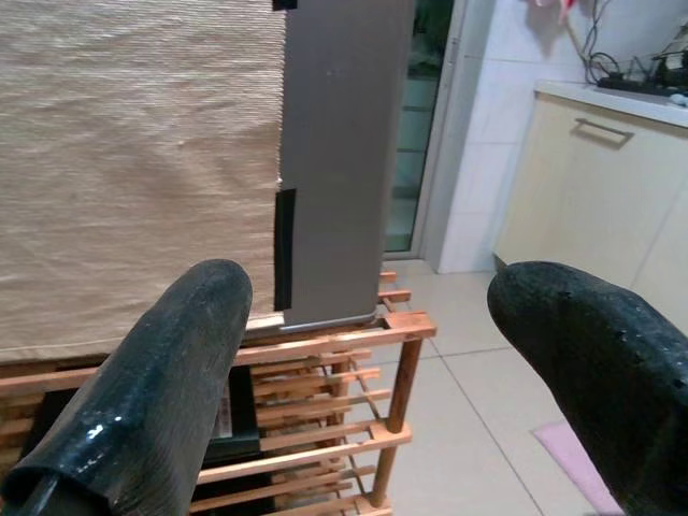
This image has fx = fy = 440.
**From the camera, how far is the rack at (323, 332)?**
426 mm

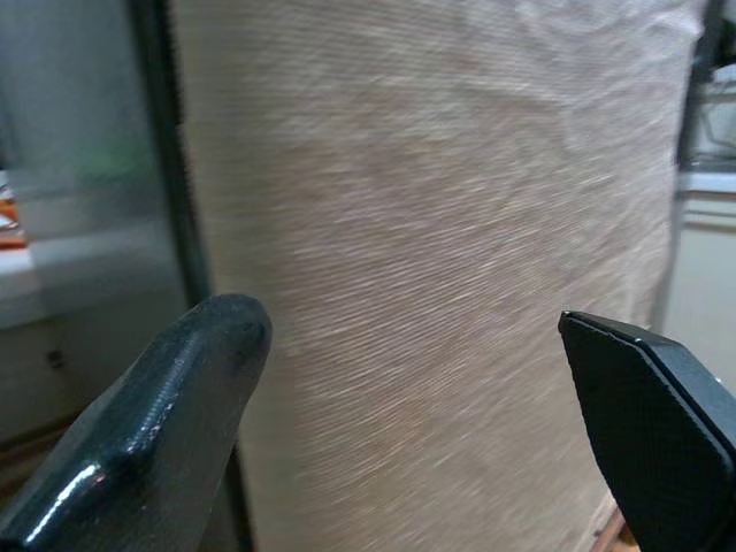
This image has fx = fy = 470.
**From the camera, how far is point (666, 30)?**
201 mm

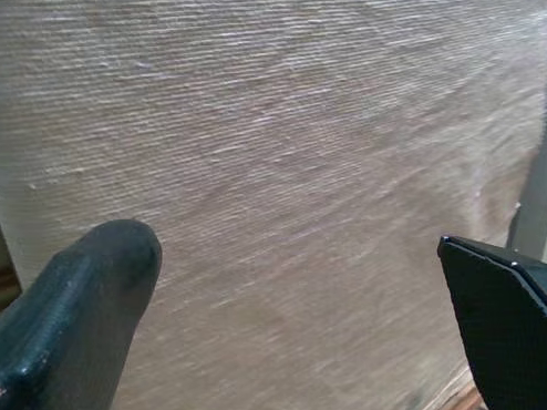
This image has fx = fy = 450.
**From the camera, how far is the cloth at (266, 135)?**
163 mm

